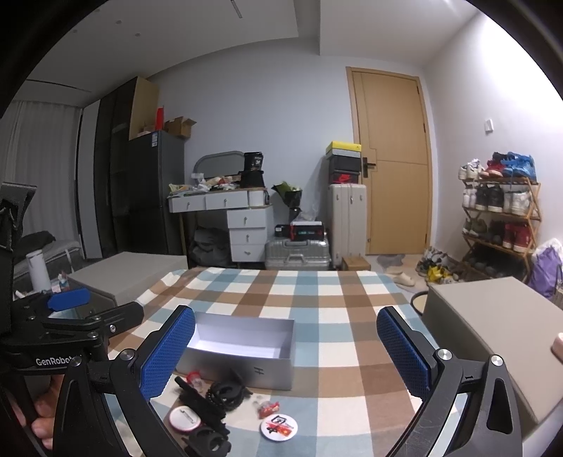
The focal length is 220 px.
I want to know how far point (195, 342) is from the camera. 1.1 ft.
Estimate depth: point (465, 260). 4.1 ft.
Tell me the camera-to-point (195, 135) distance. 6.8 ft.
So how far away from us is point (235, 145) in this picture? 6.8 ft.
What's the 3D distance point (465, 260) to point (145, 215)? 9.5 ft.
